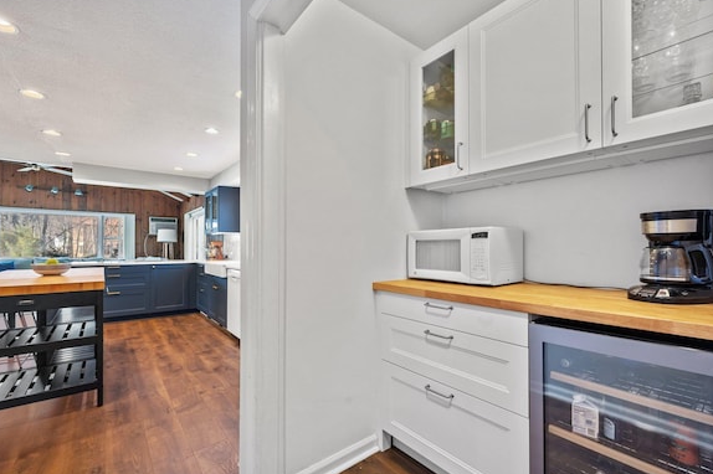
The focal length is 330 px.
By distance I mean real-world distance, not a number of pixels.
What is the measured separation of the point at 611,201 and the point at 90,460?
2771 mm

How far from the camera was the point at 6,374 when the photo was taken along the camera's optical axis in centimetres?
226

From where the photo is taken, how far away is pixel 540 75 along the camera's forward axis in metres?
1.44

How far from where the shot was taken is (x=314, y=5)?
1.59m

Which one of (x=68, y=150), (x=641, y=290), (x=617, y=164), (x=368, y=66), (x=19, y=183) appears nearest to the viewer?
(x=641, y=290)

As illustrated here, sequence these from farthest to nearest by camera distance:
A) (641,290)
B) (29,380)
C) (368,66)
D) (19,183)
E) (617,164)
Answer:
(19,183), (29,380), (368,66), (617,164), (641,290)

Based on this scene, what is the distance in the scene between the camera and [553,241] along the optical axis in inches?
66.4

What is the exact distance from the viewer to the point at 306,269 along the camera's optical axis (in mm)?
1511

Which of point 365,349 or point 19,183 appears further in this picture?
point 19,183

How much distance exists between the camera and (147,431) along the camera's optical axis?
189cm

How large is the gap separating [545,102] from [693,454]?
1262 mm

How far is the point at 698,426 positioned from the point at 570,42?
134 cm

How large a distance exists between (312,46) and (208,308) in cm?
413

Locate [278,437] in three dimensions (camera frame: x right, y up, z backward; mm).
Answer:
(-312, -805, -1312)

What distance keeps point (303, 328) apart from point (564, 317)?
1007 mm

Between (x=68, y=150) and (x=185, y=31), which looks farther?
(x=68, y=150)

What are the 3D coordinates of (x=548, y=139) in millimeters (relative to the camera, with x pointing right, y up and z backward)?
(800, 404, -1420)

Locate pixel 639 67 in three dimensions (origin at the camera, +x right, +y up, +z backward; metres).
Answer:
(1.00, 0.60, -1.22)

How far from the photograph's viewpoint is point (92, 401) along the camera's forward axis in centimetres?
225

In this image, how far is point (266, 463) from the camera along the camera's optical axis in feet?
4.15

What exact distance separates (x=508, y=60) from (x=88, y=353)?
11.7 feet

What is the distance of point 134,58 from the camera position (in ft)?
7.55

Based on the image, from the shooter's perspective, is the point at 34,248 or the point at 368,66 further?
the point at 34,248
